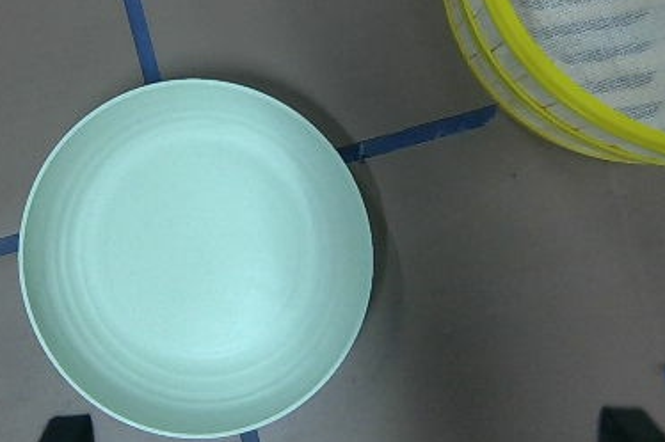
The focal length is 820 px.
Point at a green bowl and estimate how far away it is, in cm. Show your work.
Location: (194, 235)
Opposite edges: (196, 80), (196, 437)
Size in the image = 437 - 80 = 357 px
True size ≈ 20.0 cm
Depth = focal length · true size / size in the image = 820 · 20.0 / 357 = 45.9 cm
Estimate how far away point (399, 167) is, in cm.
47.4
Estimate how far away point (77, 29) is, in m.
0.494
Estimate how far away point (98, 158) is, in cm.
48.0
